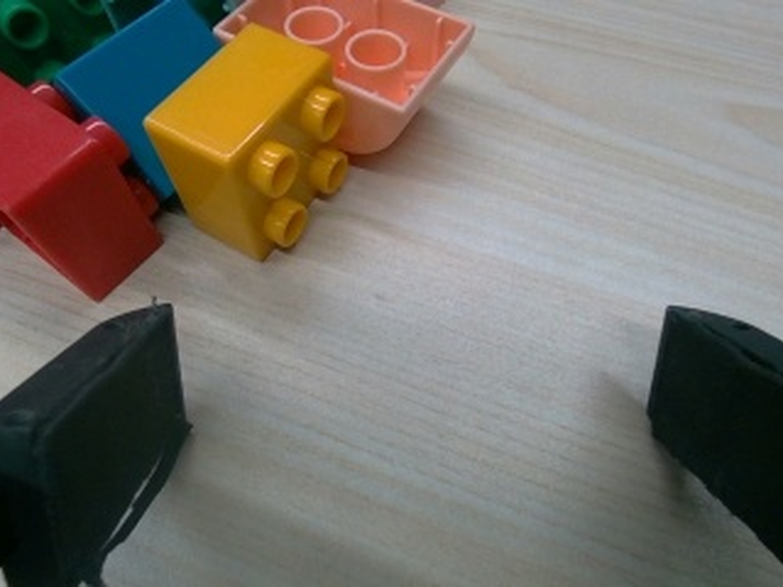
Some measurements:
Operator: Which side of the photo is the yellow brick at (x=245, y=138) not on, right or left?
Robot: right
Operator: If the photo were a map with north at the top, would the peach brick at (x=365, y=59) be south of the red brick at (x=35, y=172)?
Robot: no
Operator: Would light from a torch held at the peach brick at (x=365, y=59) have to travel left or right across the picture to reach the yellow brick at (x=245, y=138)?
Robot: left
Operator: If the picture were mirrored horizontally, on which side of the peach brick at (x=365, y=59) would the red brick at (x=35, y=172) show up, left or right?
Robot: right
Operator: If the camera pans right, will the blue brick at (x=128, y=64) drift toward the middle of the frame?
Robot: no
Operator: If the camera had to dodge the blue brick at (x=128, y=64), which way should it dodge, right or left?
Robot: right
